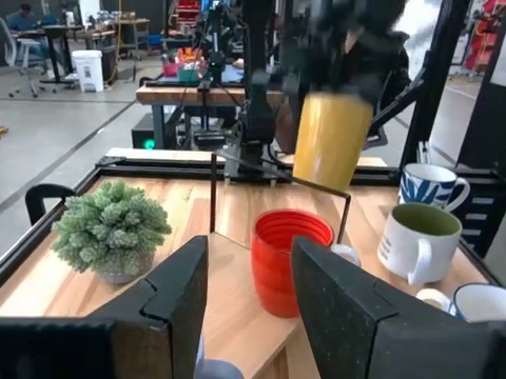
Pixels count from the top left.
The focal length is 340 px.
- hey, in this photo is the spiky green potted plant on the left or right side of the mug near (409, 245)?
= left
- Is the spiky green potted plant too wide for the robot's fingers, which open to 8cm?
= Yes.
